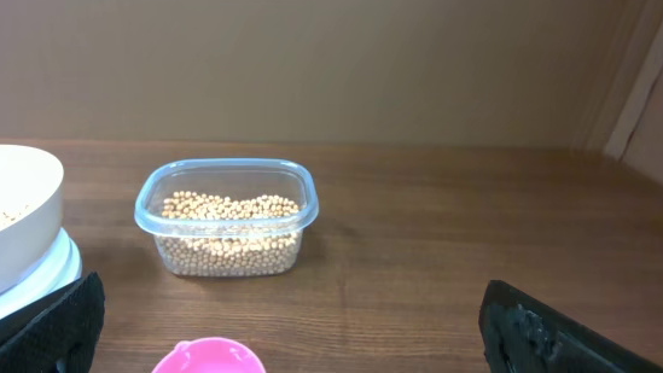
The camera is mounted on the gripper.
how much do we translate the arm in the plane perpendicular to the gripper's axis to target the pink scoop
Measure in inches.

That's 2.0 inches left and 6.0 inches down.

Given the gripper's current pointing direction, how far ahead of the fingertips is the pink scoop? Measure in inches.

Approximately 4.2 inches.

